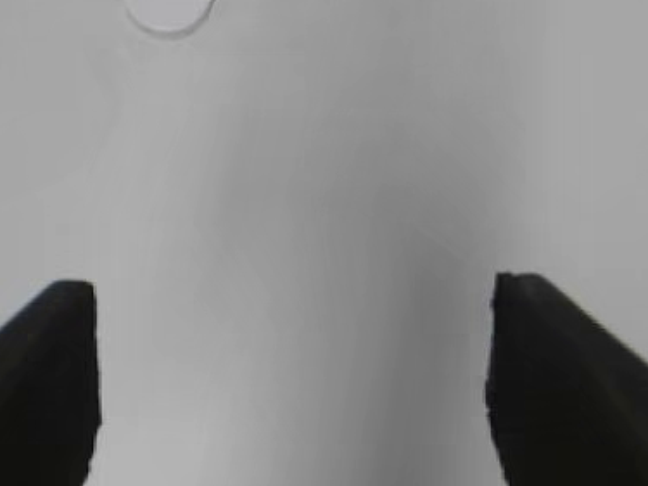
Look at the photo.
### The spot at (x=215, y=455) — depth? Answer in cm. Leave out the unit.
35.4

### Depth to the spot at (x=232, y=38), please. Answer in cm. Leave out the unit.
36.9

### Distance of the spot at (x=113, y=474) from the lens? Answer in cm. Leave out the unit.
34.9

